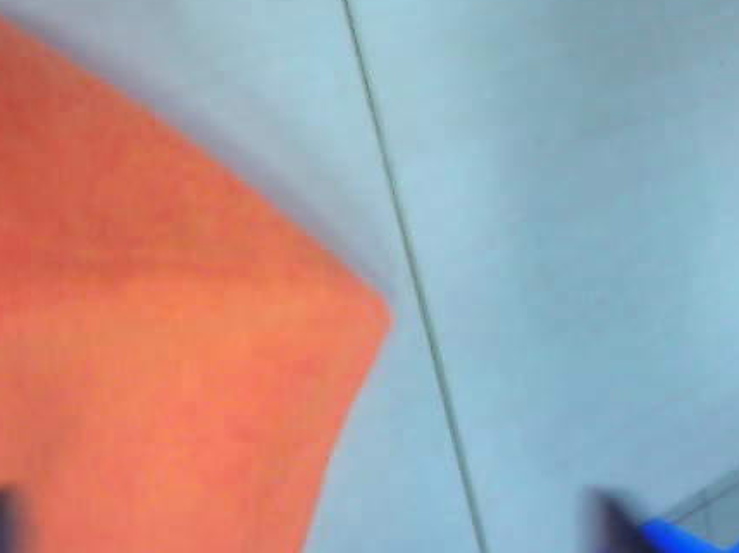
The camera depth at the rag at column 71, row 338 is 9 inches.
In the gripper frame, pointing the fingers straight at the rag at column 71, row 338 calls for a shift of 3 inches left and 3 inches down.
